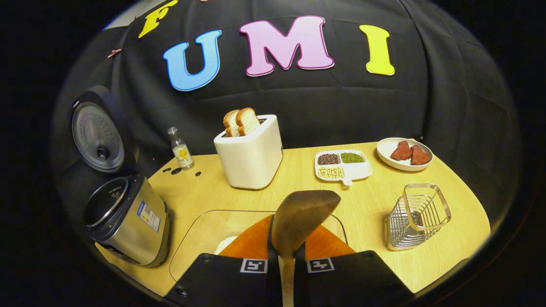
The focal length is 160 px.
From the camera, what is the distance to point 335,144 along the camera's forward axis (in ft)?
2.22

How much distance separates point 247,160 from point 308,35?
598 mm

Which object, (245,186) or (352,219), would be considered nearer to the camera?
(352,219)

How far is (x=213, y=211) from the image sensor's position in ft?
1.15

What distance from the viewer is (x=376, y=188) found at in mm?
317

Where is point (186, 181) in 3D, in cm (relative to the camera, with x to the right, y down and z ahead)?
(-30.7, 11.3, 49.2)

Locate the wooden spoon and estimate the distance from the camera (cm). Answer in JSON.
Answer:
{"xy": [297, 223], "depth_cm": 7.9}

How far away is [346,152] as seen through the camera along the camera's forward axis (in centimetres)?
48.5

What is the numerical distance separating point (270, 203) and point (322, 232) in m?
0.27

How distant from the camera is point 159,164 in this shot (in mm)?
782

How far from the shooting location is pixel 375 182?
33.4 centimetres

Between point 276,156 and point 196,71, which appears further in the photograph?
point 196,71

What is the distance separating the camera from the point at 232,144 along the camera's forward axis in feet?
1.14

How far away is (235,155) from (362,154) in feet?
1.24

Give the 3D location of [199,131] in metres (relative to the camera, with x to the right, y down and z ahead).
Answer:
(-0.352, -0.117, 0.689)

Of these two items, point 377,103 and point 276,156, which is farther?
point 377,103

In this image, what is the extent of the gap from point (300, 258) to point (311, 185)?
0.33 metres

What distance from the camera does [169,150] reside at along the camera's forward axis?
0.75 m
